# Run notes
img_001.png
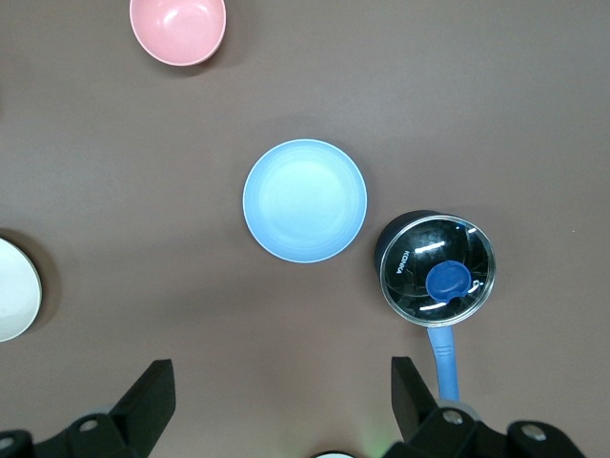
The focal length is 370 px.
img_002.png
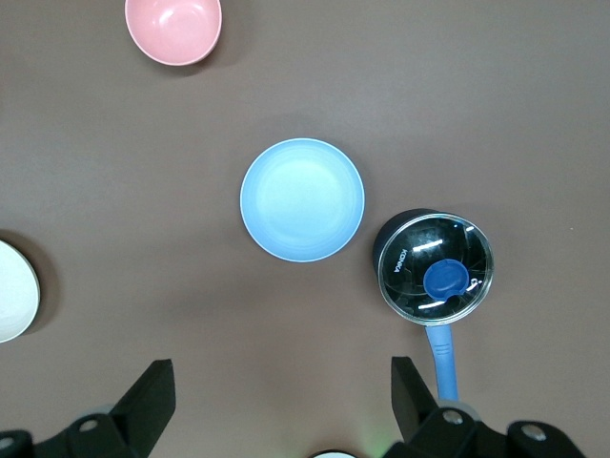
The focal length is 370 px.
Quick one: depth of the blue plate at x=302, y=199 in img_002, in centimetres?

61.2 centimeters

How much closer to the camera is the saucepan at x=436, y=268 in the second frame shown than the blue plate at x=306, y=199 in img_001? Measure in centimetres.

12.1 centimeters

